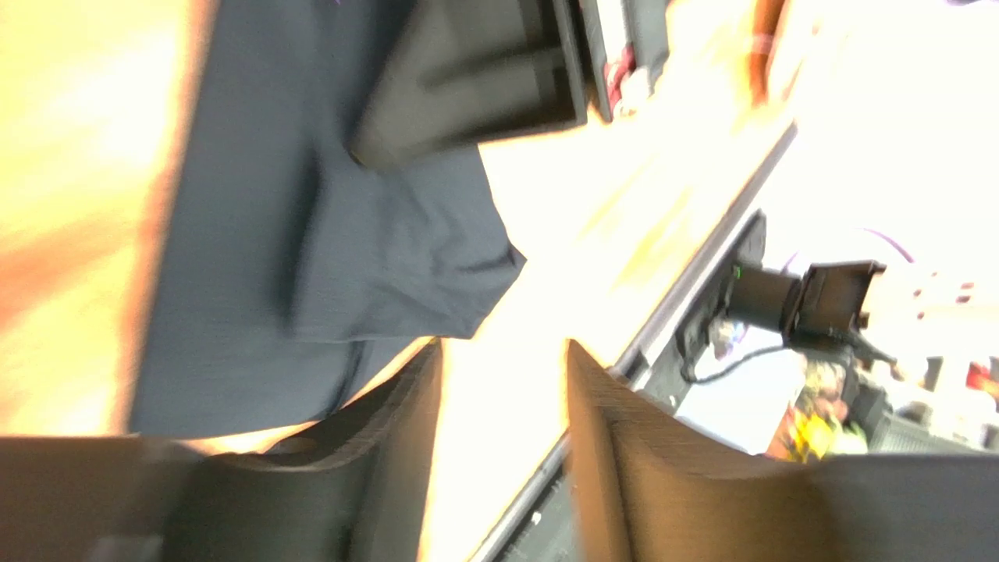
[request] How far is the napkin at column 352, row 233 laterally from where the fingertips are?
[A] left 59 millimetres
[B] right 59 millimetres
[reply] A
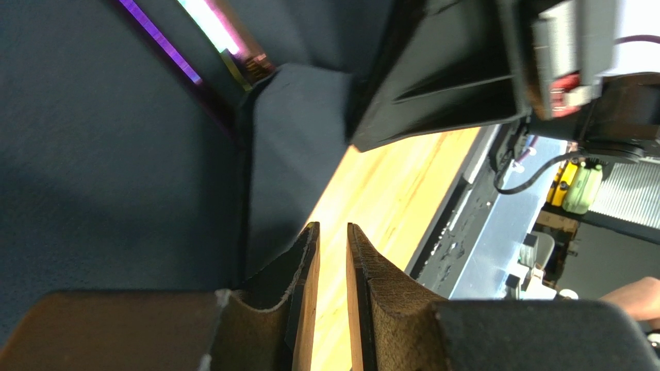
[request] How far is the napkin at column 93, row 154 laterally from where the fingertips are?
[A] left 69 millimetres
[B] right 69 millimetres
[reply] A
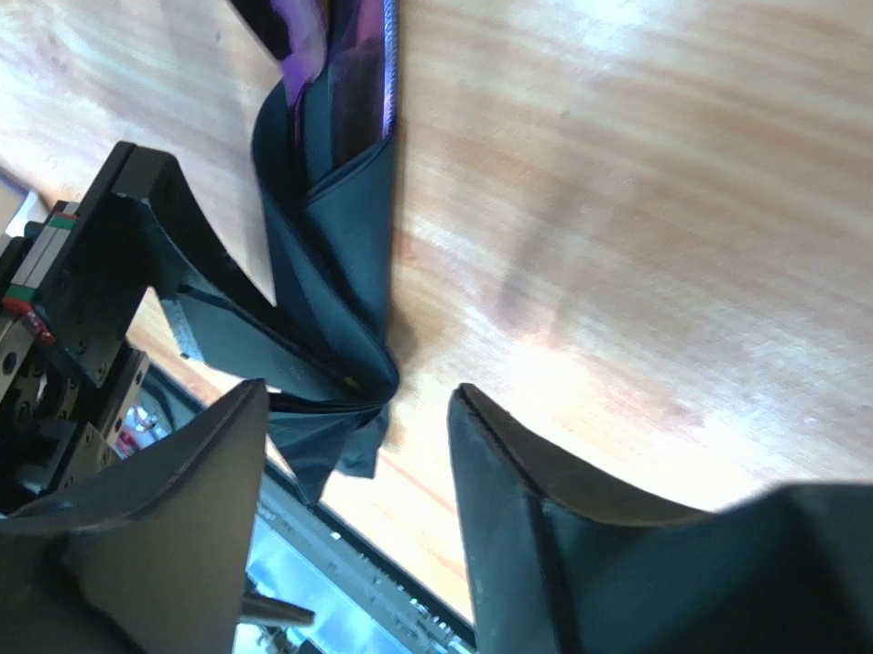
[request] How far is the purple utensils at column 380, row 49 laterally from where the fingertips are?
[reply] right 6 millimetres
